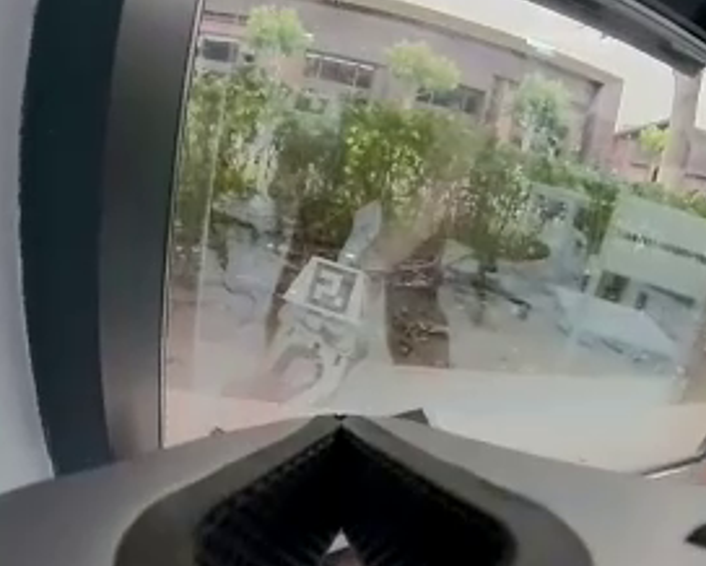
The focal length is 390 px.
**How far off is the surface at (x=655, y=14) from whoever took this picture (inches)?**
9.6

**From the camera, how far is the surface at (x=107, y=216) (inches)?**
6.1

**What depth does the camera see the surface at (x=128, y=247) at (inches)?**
7.5

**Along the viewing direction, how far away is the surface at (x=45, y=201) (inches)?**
5.5

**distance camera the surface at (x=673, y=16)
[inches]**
9.4

